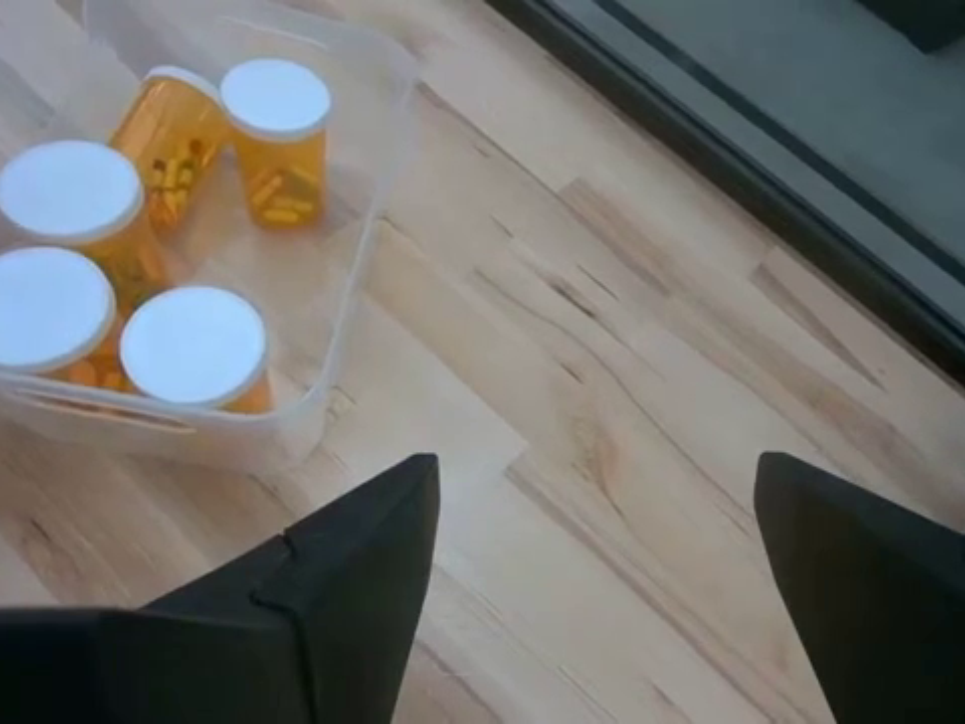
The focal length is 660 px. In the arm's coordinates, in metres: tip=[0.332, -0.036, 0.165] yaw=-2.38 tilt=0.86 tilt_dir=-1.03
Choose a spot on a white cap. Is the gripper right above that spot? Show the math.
White cap: at (33, 310)
Where the gripper would land: (453, 606)
Offset right in the image ≈ -0.152 m
Offset up in the image ≈ 0.078 m
Image right, in the arm's axes = (cos(yaw), sin(yaw)) = (cos(-2.38), sin(-2.38)) = (-0.724, -0.690)
Image up, in the arm's axes = (-sin(yaw), cos(yaw)) = (0.690, -0.724)
Move = offset right × image right + offset up × image up = -0.152 × (-0.724, -0.690) + 0.078 × (0.690, -0.724) = (0.164, 0.048) m
Target = tip + move = (0.332, -0.036) + (0.164, 0.048) = (0.496, 0.012) m
Distance to move = √(0.164² + 0.048²) = 0.171 m
Lined up (within 0.02 m)? 0.171 ≥ 0.02, so no
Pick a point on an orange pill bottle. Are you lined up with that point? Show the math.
Orange pill bottle: at (169, 137)
Where the gripper would land: (453, 606)
Offset right in the image ≈ -0.145 m
Offset up in the image ≈ 0.191 m
Image right, in the arm's axes = (cos(yaw), sin(yaw)) = (cos(-2.38), sin(-2.38)) = (-0.724, -0.690)
Image up, in the arm's axes = (-sin(yaw), cos(yaw)) = (0.690, -0.724)
Move = offset right × image right + offset up × image up = -0.145 × (-0.724, -0.690) + 0.191 × (0.690, -0.724) = (0.237, -0.038) m
Target = tip + move = (0.332, -0.036) + (0.237, -0.038) = (0.569, -0.074) m
Distance to move = √(0.237² + (-0.038)²) = 0.240 m
Lined up (within 0.02 m)? 0.240 ≥ 0.02, so no
